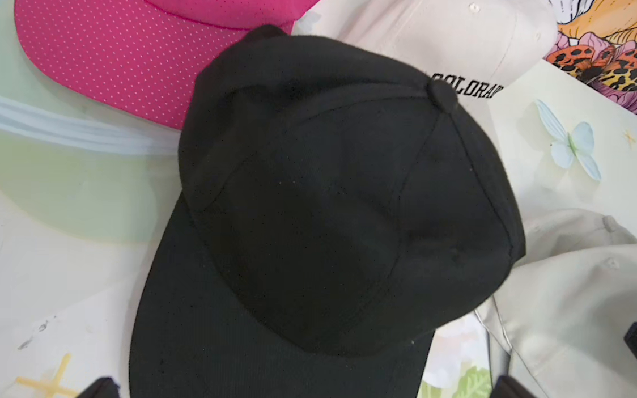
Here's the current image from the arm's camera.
**Question:** is point (264, 70) behind point (36, 231) depth-wise
**Answer:** No

**Question:** Point (370, 30) — depth? I need it in centimetres. No need to be exact.
**Answer:** Approximately 32 cm

**Question:** Depth estimate for point (581, 346), please. I need it in centimetres. No need to be exact.
**Answer:** Approximately 29 cm

**Question:** At what distance from the camera does point (595, 290) appear? I need it in centimetres. No need to be exact.
**Answer:** Approximately 29 cm

**Question:** Let me know the depth of point (589, 125). I need it in centimetres. No need to be exact.
**Answer:** Approximately 51 cm

**Question:** Tell me how far into the scene point (585, 156) sits, measured from the camera. I need it in centimetres. No need to be exact.
**Answer:** Approximately 48 cm

